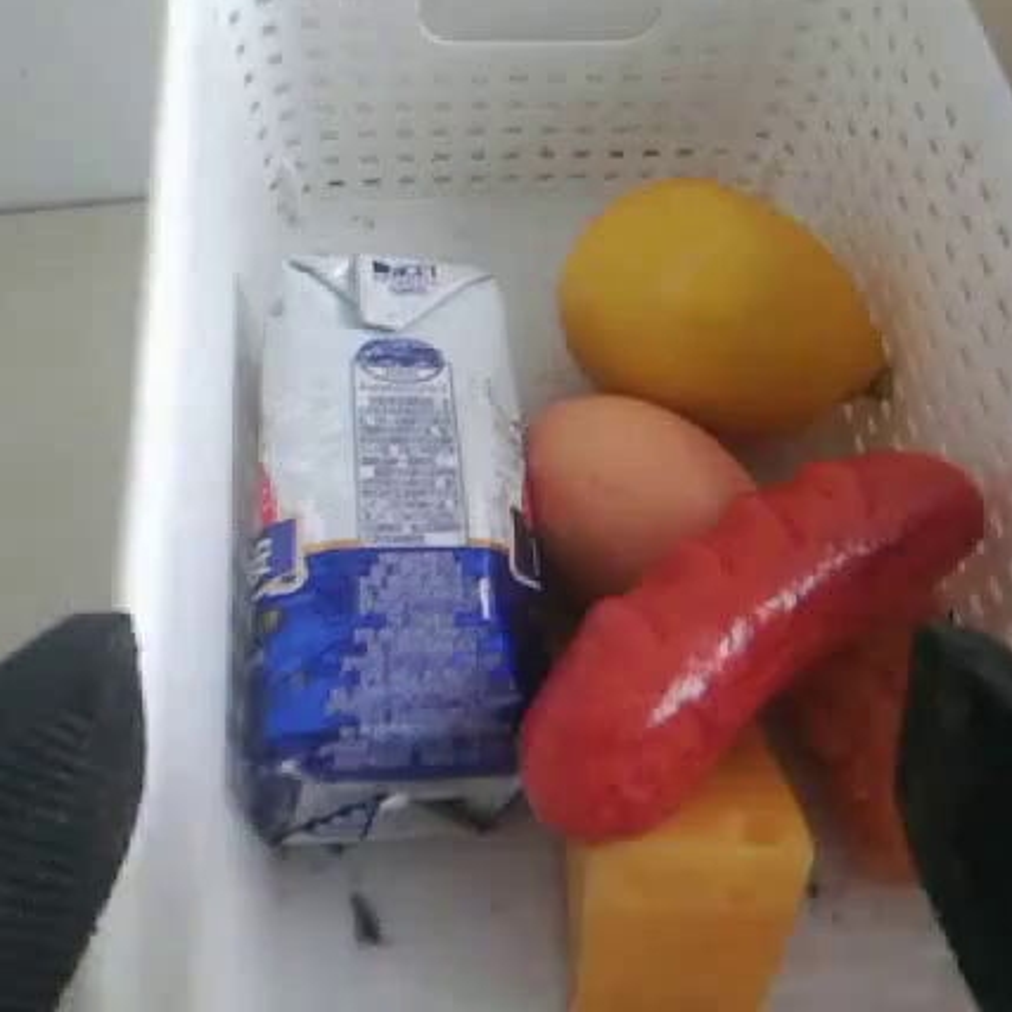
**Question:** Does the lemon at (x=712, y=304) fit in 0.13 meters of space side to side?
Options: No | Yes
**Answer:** Yes

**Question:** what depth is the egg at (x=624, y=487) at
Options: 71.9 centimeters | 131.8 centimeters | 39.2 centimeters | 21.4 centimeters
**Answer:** 21.4 centimeters

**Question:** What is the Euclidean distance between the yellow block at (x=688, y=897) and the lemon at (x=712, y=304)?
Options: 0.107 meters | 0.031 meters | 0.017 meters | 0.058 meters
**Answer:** 0.107 meters

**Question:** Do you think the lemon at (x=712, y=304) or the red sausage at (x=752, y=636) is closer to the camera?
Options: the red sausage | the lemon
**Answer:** the red sausage

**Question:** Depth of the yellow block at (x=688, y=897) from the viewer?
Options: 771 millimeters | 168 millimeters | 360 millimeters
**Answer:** 168 millimeters

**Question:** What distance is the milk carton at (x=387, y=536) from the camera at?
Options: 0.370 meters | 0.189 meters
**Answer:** 0.189 meters

